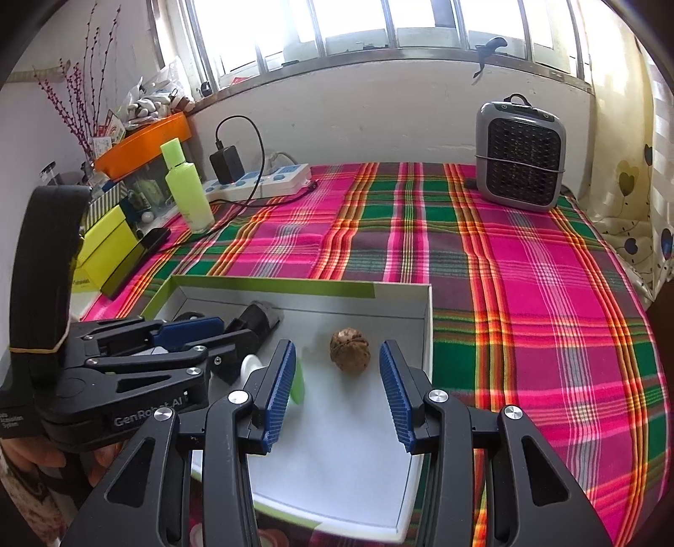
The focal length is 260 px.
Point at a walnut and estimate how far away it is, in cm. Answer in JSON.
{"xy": [350, 350], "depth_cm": 14.2}
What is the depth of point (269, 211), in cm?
35.6
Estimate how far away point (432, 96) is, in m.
0.367
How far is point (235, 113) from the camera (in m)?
0.476
